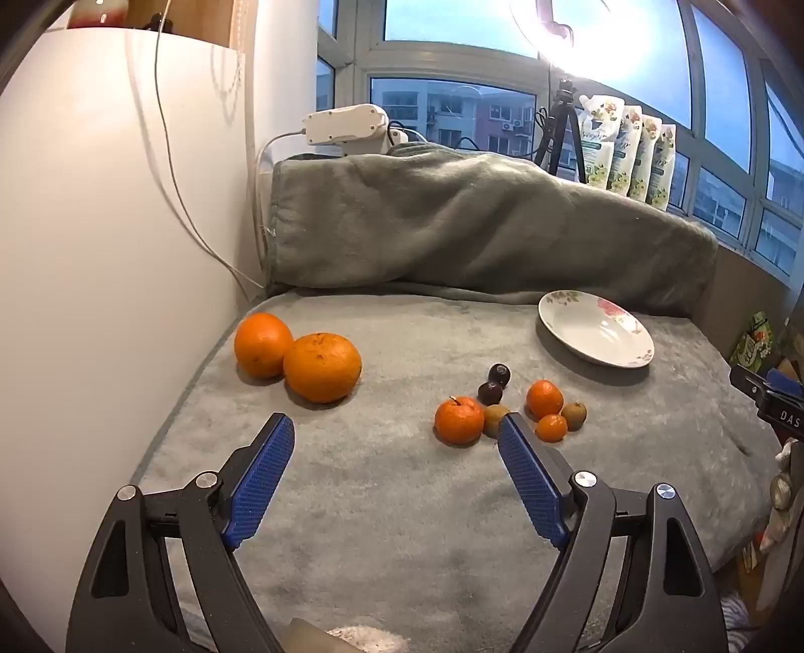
Hey, how wide's the large orange at (322, 365)? Use inches. Format: JSON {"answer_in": 2.6}
Of the white plate and the large orange at (322, 365), which one is farther from the camera? Format: JSON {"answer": "white plate"}
